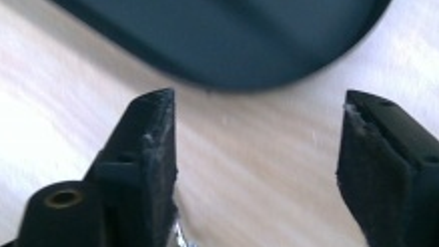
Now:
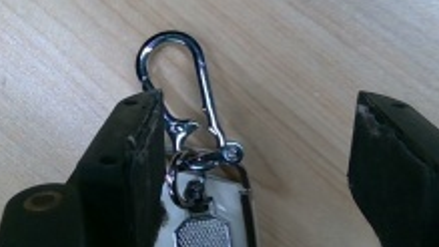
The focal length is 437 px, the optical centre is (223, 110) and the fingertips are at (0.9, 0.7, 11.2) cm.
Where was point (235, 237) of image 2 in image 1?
out of view
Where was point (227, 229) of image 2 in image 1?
out of view
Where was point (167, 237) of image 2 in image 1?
out of view
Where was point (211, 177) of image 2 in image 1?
out of view
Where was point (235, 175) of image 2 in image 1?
out of view
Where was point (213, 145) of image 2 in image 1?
out of view
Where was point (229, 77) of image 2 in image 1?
[190, 204]
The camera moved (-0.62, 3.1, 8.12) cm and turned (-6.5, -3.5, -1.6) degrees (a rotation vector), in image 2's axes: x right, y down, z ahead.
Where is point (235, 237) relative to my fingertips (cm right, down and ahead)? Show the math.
Same point in image 1: out of view, so can't triangulate
Depth by eye ≈ 12.6 cm
Right of the camera = (x − centre x) × depth ÷ focal length = (235 − 223) × 12.6 ÷ 437 = 0.3 cm
Down from the camera = (y − centre y) × depth ÷ focal length = (237 − 110) × 12.6 ÷ 437 = 3.7 cm
From the fingertips = (right, down, depth) − fingertips = (0.3, 3.7, 12.6) − (0.9, 0.7, 11.2) = (-0.6, 3.0, 1.4) cm
Between the fingers? no
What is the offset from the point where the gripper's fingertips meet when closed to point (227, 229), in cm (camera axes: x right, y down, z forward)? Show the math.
Same point in image 1: out of view, so can't triangulate
Depth by eye ≈ 12.5 cm
Right of the camera = (x − centre x) × depth ÷ focal length = (227 − 223) × 12.5 ÷ 437 = 0.1 cm
Down from the camera = (y − centre y) × depth ÷ focal length = (229 − 110) × 12.5 ÷ 437 = 3.4 cm
From the fingertips = (right, down, depth) − fingertips = (0.1, 3.4, 12.5) − (0.9, 0.7, 11.2) = (-0.8, 2.7, 1.3) cm
Between the fingers? no
